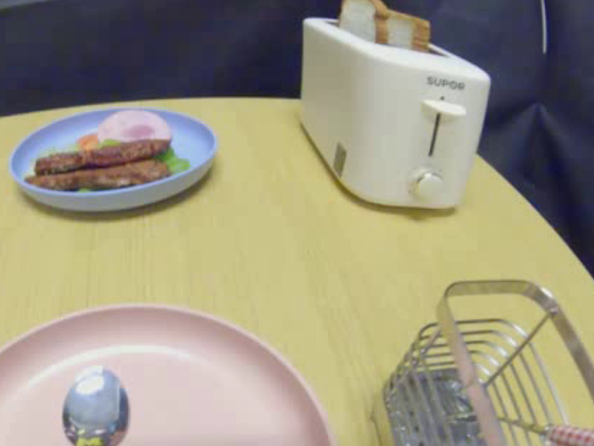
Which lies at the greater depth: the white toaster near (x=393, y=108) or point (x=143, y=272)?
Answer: The white toaster near (x=393, y=108).
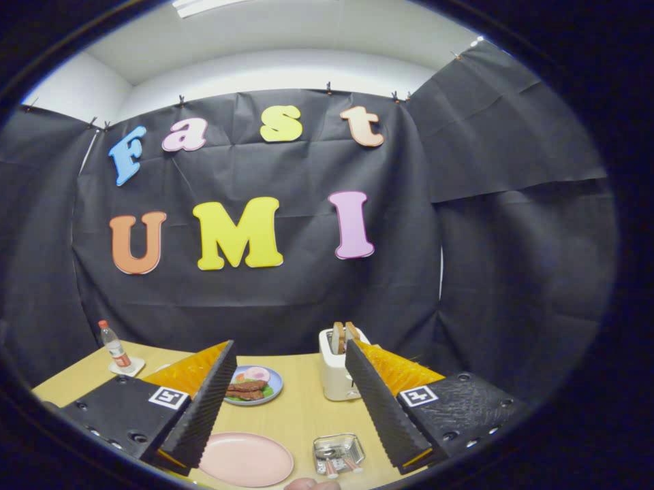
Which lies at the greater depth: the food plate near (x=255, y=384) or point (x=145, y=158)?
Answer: Point (x=145, y=158).
